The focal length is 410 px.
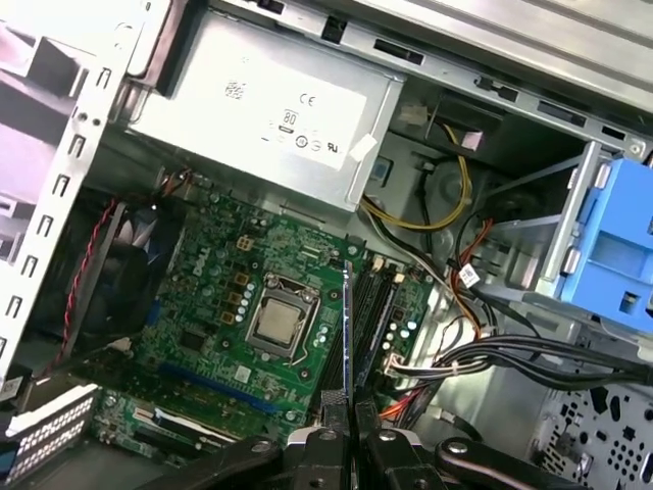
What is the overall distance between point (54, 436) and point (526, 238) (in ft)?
1.266

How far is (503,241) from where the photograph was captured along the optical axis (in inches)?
13.83

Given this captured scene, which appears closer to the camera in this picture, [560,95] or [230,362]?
[560,95]

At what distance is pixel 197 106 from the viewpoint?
22.1 cm

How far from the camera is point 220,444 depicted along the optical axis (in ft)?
0.944

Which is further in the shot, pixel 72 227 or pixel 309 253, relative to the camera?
pixel 309 253

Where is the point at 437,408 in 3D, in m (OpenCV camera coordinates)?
(0.088, 0.124, 0.314)

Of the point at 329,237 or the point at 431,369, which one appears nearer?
the point at 431,369

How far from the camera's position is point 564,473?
0.333m

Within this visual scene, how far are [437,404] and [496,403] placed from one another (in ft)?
0.185

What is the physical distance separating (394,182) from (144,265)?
0.222 m

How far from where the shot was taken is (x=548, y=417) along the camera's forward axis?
370 millimetres

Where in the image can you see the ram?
[347,327]

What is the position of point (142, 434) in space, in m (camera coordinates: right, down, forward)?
(-0.159, 0.162, 0.350)

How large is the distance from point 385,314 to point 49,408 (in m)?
0.262

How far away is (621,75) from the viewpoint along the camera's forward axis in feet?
0.649

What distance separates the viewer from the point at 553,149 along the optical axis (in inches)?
9.79

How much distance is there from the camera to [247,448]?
0.328 ft
